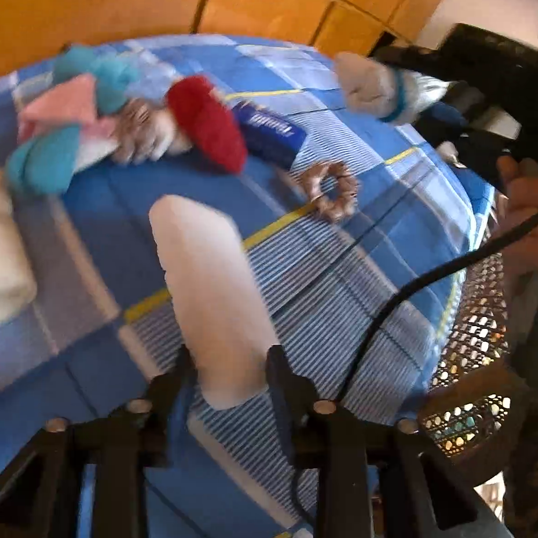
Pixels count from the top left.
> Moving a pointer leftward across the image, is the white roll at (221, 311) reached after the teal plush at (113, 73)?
no
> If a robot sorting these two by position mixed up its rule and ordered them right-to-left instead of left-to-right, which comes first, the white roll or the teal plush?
the white roll
